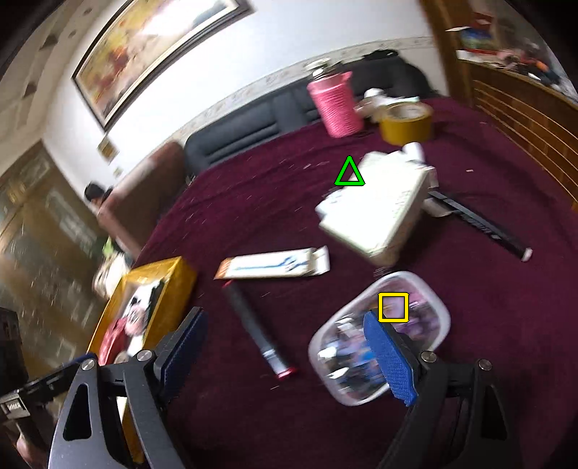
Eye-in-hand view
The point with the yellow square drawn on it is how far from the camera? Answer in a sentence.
The depth at the point with the yellow square drawn on it is 14.4 centimeters.
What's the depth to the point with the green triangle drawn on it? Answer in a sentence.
The depth at the point with the green triangle drawn on it is 34.4 centimeters.
